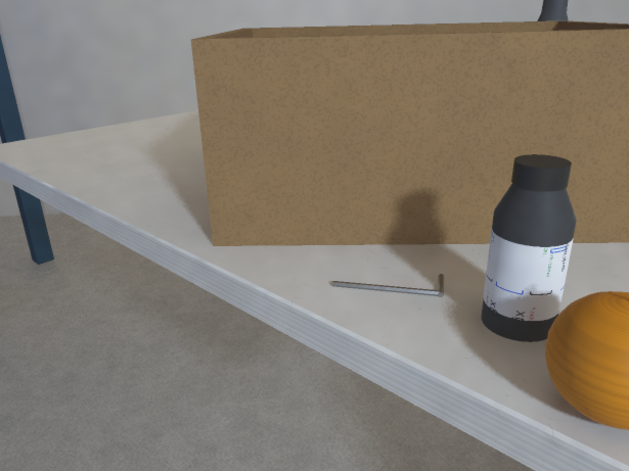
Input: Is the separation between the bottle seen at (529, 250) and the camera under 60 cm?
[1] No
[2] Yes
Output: 2
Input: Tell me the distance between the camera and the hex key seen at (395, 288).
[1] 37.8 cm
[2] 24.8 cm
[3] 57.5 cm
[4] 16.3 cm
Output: 1
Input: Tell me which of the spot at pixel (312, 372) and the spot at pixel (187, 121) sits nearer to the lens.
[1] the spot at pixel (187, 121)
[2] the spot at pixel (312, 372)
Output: 1
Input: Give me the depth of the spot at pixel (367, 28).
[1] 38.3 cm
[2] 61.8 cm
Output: 2
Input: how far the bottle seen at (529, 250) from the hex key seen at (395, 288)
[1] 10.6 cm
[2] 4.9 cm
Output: 1
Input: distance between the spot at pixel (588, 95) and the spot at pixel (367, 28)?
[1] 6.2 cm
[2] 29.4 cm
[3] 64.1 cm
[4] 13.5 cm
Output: 2
